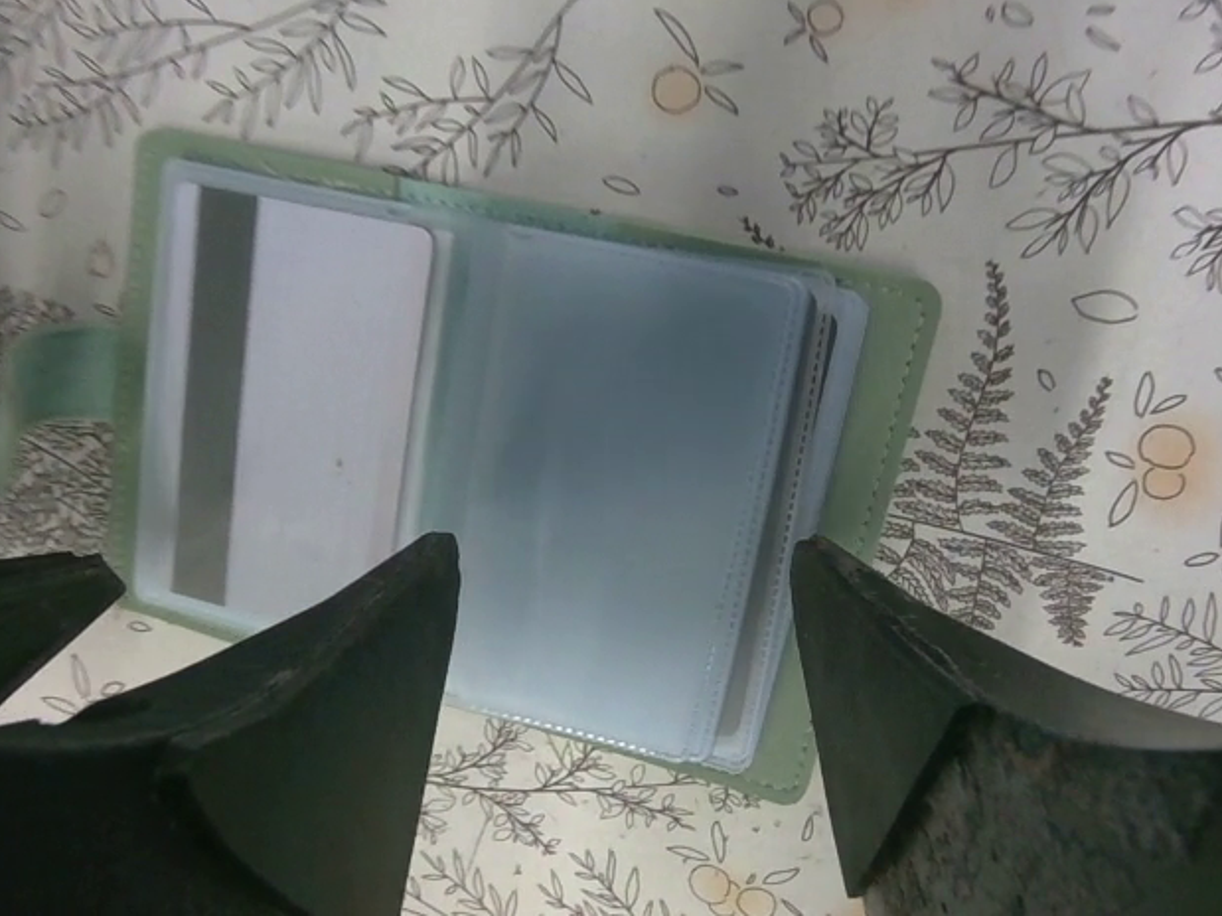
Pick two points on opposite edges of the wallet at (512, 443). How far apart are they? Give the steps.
Actual span: about 16.7 cm
Edge pixels: (101, 325), (871, 547)
Apparent span = sqrt((871 - 101)^2 + (547 - 325)^2) = 801 px
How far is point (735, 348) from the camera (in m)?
0.146
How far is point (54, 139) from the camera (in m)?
0.177
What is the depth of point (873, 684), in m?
0.100
